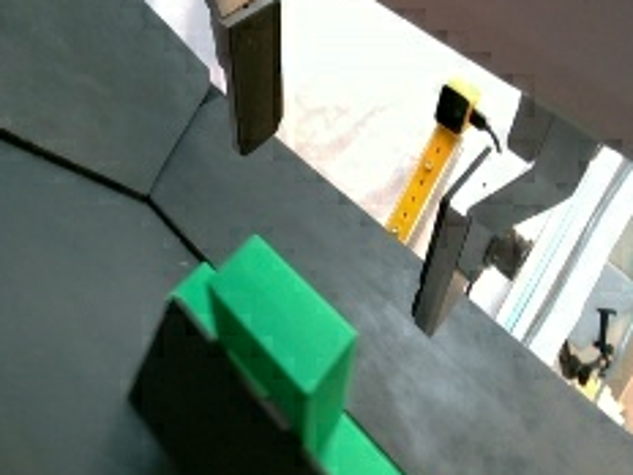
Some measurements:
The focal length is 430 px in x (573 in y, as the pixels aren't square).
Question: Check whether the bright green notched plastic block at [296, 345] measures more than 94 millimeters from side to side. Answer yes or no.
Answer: no

